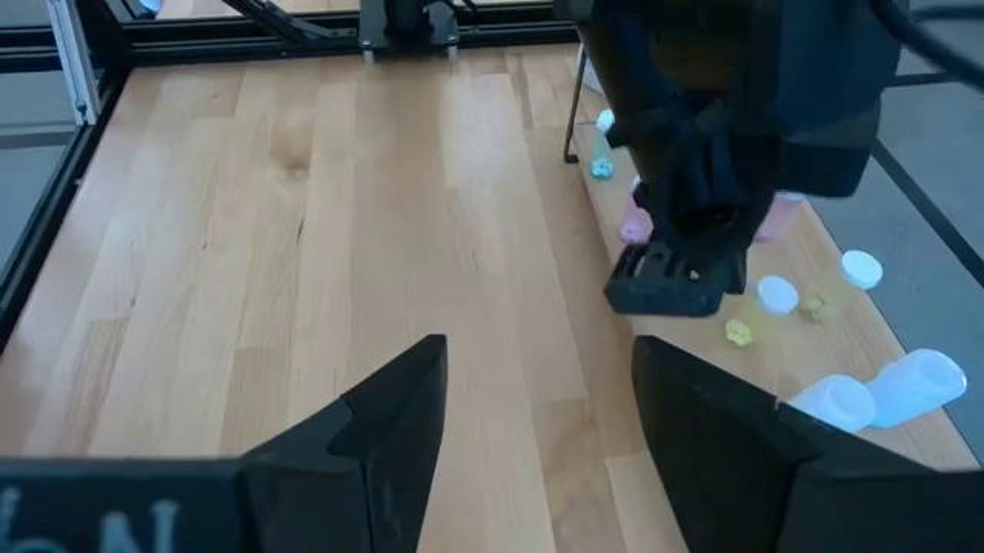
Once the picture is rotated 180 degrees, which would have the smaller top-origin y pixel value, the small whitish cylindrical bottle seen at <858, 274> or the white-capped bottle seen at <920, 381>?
The white-capped bottle.

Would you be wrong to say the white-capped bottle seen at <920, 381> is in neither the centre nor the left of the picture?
No.

